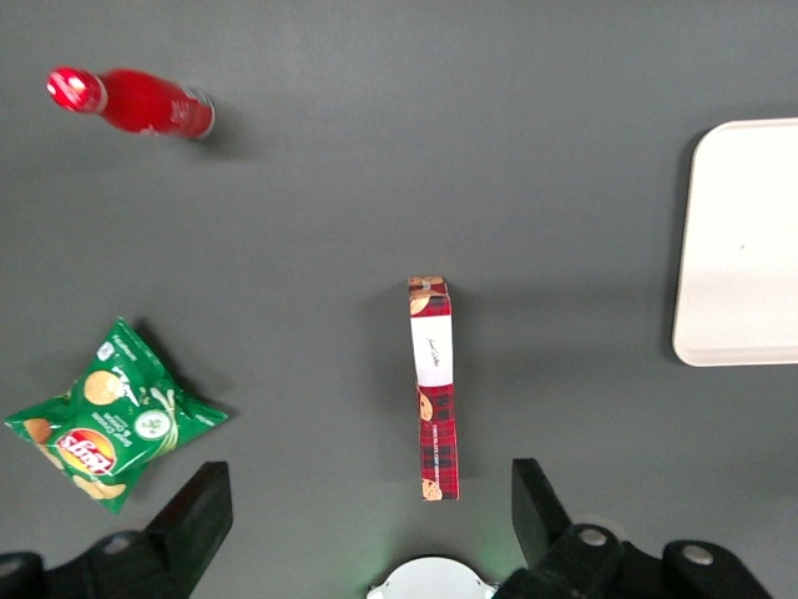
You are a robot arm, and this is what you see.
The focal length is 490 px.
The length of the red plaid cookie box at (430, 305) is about 24.4 cm.
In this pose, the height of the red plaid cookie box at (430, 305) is 9.1 cm.
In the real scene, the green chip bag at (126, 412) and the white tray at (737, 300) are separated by 69.7 cm, point to point.
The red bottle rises 18.0 cm from the work surface.
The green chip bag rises 7.2 cm from the work surface.
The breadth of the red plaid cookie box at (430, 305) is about 3.6 cm.
